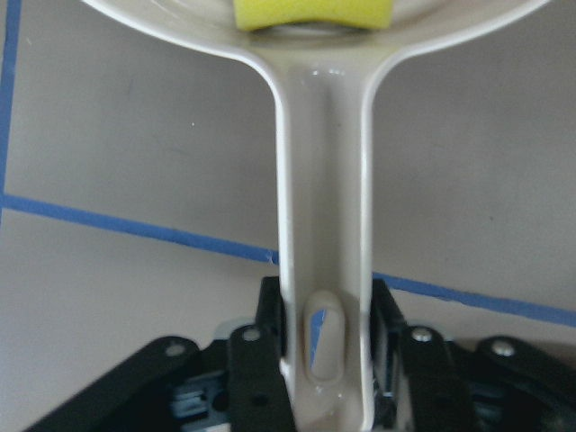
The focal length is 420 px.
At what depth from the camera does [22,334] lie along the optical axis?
0.317 m

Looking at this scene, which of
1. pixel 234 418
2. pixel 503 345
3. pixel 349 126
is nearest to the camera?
pixel 234 418

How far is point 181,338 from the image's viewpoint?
109 millimetres

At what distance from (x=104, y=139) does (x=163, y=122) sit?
0.046m

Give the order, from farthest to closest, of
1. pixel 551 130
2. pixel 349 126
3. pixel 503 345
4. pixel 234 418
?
1. pixel 551 130
2. pixel 349 126
3. pixel 503 345
4. pixel 234 418

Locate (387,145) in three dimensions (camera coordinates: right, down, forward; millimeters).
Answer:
(69, -50, 301)

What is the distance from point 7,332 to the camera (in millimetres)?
318

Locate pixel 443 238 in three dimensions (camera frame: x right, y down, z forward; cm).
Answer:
(11.0, 1.7, 30.1)

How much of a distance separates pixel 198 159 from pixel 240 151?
0.105 ft

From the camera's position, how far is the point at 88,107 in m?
0.309

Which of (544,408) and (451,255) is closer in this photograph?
(544,408)

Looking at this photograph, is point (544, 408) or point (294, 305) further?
point (294, 305)

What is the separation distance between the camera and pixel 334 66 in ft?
0.454

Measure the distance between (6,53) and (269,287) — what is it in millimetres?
296

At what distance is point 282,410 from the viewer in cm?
8.2

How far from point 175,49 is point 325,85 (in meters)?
0.208

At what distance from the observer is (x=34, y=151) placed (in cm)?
31.1

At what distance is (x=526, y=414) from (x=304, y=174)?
9.2 centimetres

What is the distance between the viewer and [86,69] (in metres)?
0.308

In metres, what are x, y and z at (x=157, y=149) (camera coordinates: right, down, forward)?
(-0.099, -0.048, 0.308)

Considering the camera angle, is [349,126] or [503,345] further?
[349,126]

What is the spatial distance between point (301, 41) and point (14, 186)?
0.893ft

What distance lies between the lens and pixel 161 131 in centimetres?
30.7
